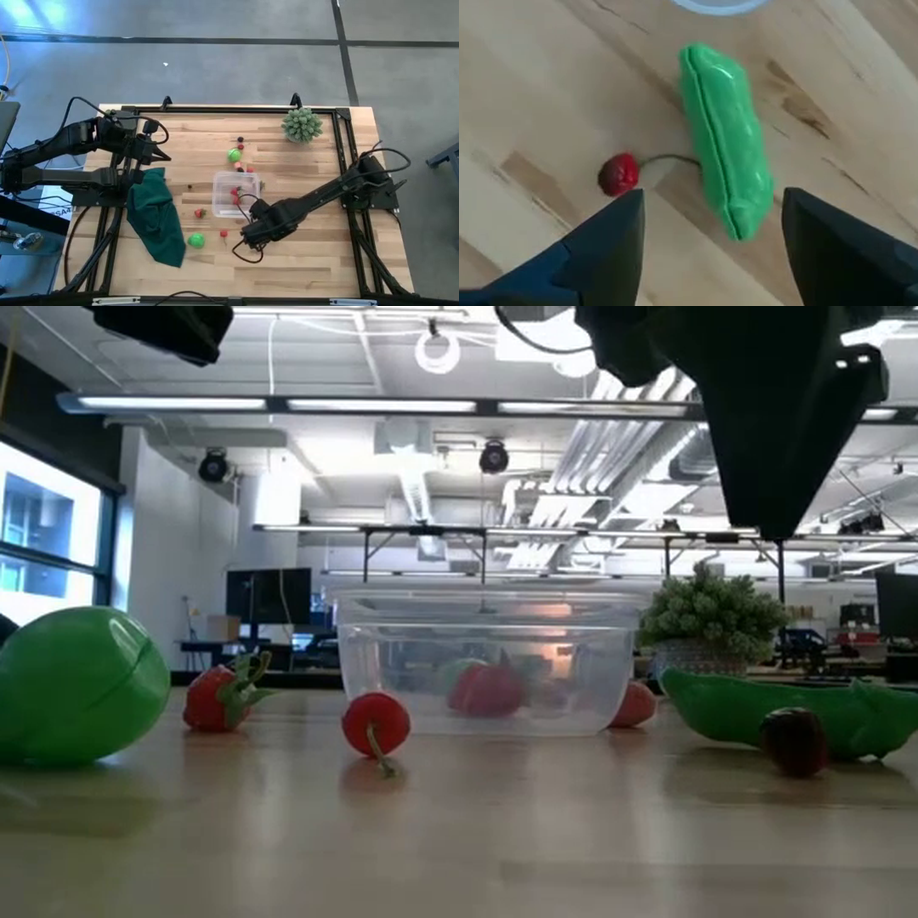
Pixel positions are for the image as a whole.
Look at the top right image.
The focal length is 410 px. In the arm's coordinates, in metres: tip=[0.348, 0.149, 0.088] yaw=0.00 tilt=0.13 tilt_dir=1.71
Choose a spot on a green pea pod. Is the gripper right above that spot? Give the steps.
Green pea pod: pixel (726, 144)
Spot straight below the gripper: (706, 140)
Gap right in the image ≈ 0.008 m
Gap up in the image ≈ -0.002 m
Image right, in the arm's axes = (cos(yaw), sin(yaw)) = (cos(0.00), sin(0.00)) = (1.000, 0.000)
Image up, in the arm's axes = (-sin(yaw), cos(yaw)) = (0.000, 1.000)
Move = gap right · image right + gap up · image up = 0.008 · (1.000, 0.000) + (-0.002) · (0.000, 1.000) = (0.008, -0.002) m
Goal = tip + move = (0.348, 0.149) + (0.008, -0.002) = (0.356, 0.147) m
Distance to move = √(0.008² + (-0.002)²) = 0.008 m
Lined up (within 0.02 m)? 0.008 < 0.02, so yes
